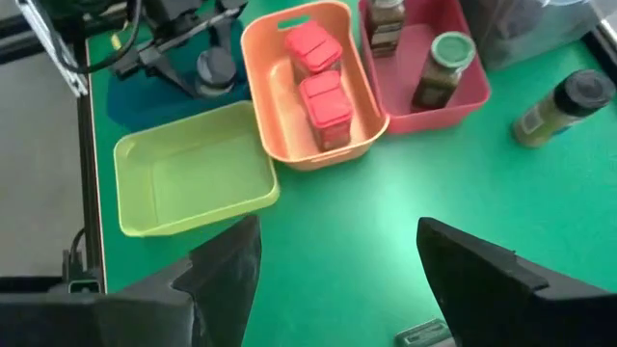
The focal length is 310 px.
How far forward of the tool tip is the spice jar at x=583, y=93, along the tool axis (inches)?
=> 8.7 in
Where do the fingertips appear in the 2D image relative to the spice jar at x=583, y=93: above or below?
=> below
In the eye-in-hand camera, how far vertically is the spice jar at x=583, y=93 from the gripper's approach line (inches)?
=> up 1.0 in
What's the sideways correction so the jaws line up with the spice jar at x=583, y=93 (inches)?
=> right 10.2 in
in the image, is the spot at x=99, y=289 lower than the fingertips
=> yes
